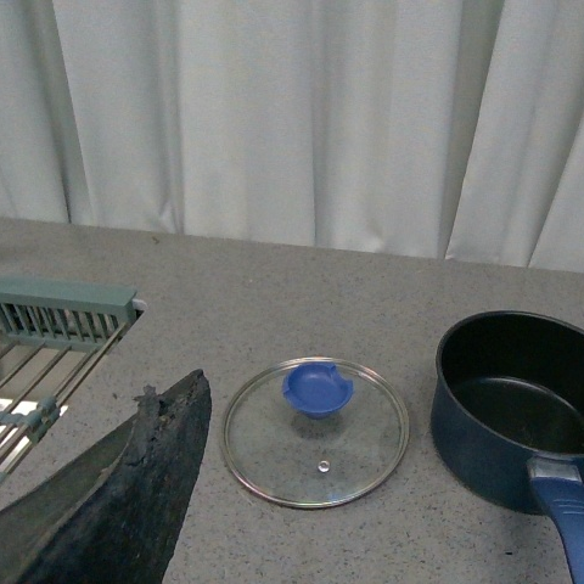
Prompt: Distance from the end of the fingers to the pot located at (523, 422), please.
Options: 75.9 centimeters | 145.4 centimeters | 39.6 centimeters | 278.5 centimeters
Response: 39.6 centimeters

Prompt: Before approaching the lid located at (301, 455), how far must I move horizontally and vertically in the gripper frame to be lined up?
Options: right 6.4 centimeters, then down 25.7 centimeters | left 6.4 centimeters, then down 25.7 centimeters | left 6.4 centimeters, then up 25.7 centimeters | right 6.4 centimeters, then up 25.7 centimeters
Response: left 6.4 centimeters, then down 25.7 centimeters

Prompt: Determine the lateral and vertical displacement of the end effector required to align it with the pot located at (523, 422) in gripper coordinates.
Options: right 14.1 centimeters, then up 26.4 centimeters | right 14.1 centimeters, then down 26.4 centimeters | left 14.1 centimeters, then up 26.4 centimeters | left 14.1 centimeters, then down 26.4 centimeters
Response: right 14.1 centimeters, then down 26.4 centimeters

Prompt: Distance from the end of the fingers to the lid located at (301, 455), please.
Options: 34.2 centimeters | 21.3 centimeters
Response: 34.2 centimeters

